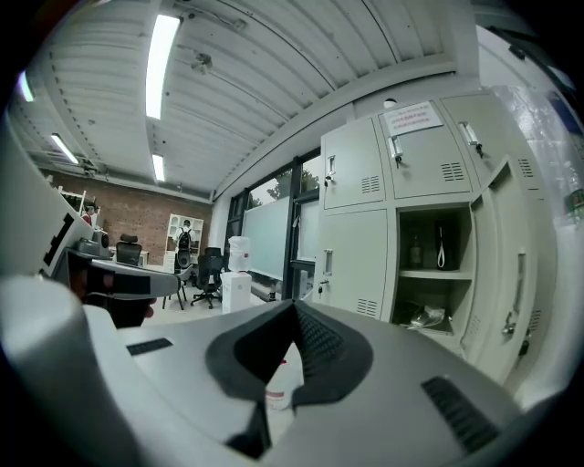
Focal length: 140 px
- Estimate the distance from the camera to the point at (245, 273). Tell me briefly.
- Roughly 1.72 m.
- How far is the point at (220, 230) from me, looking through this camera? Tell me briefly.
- Maybe 3.67 m.
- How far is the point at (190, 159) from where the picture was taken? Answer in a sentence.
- I'd say 2.36 m.
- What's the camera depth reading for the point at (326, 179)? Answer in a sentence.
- It's about 0.62 m away.
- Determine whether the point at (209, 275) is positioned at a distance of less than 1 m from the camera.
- no
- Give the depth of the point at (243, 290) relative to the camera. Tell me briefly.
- Roughly 1.63 m from the viewpoint.
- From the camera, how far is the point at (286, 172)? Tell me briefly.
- Depth: 2.17 m.
